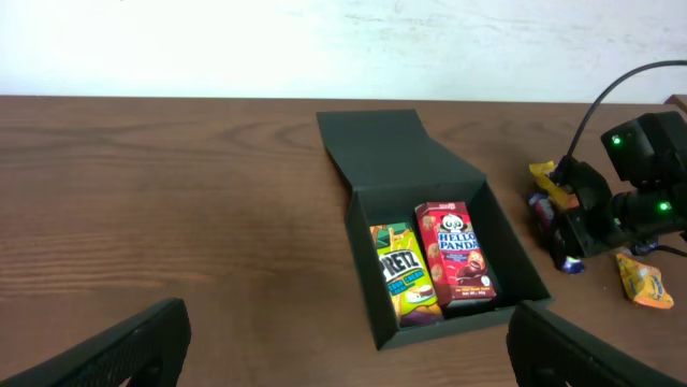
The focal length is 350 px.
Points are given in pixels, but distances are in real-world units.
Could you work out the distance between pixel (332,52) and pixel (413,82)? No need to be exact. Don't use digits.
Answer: nineteen centimetres
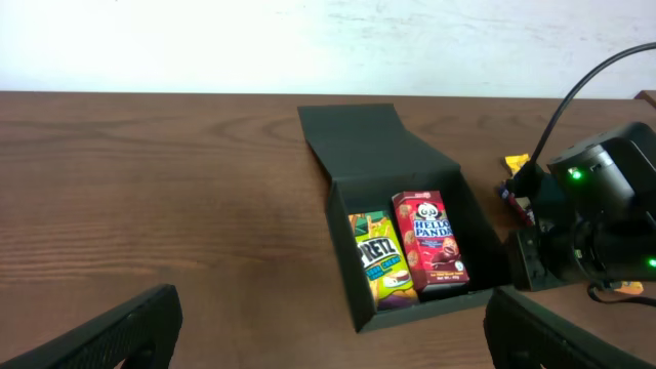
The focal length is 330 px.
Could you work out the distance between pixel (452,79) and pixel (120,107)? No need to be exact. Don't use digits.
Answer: sixty-seven centimetres
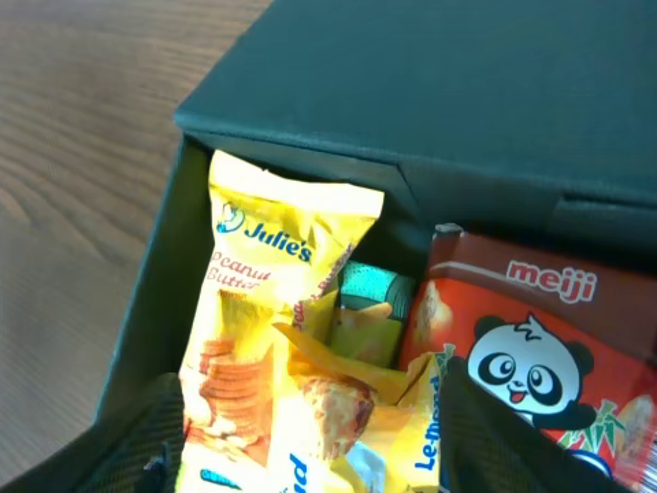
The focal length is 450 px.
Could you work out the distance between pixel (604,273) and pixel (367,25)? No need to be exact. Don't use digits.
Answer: eleven centimetres
